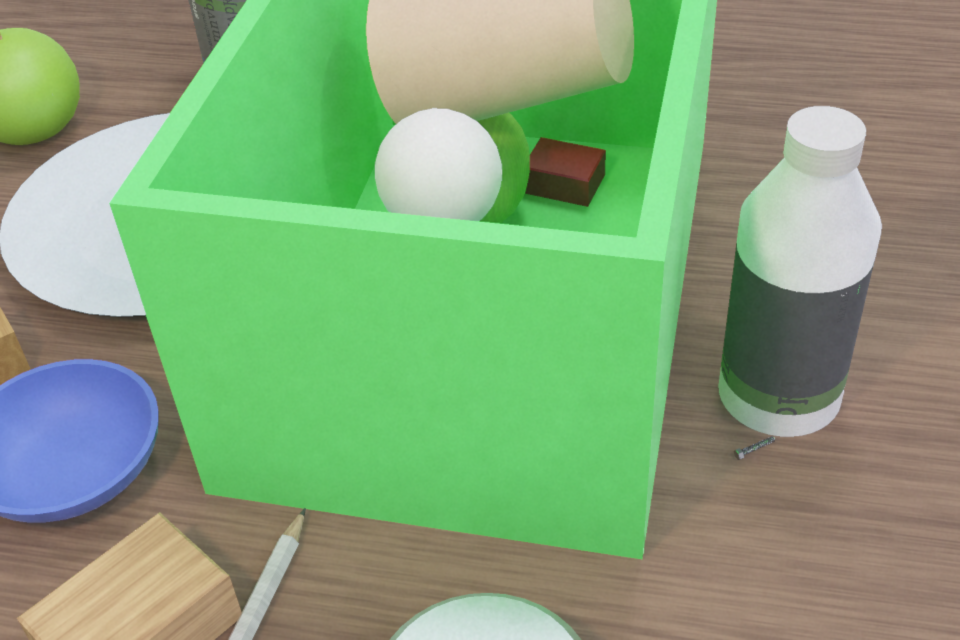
The bolt @ (753, 447) and the point at (87, 397) sit about 0.318 m from each other.
Seen from the camera, the point at (481, 216) lies at a depth of 0.544 m.
Checking the ball @ (438, 167) against the point at (525, 166), the farther from the camera turns out to be the point at (525, 166).
The vector from the bottle @ (800, 279) to the ball @ (438, 167) has a length of 0.158 m.
